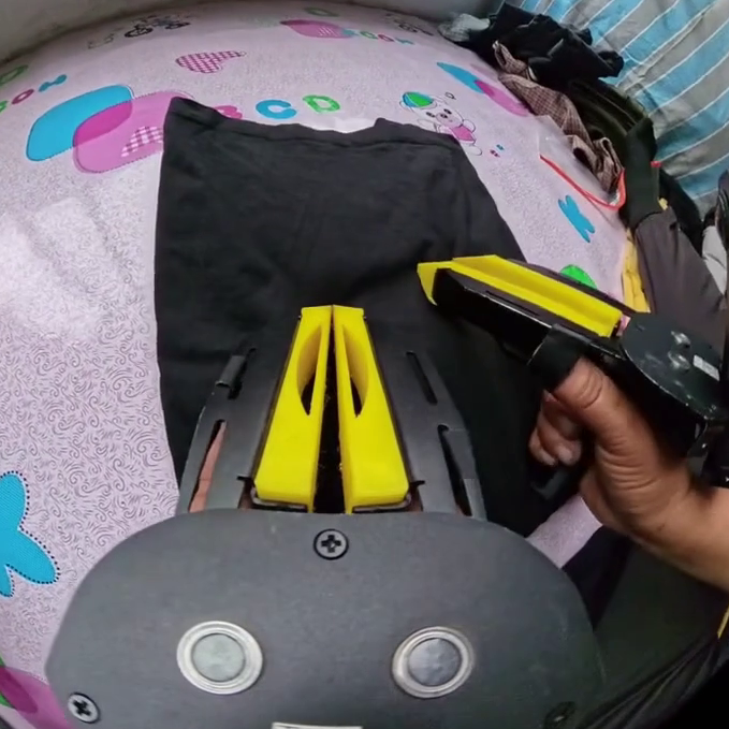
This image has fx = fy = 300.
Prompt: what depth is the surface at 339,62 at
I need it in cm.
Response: about 30.7 cm

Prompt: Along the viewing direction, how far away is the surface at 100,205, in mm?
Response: about 153 mm

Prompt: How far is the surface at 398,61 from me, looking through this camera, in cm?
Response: about 36.7 cm

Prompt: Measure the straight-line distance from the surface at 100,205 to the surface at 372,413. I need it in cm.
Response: about 25.4 cm

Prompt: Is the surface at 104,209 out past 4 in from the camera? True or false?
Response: true

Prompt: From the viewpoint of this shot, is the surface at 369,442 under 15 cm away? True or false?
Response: true

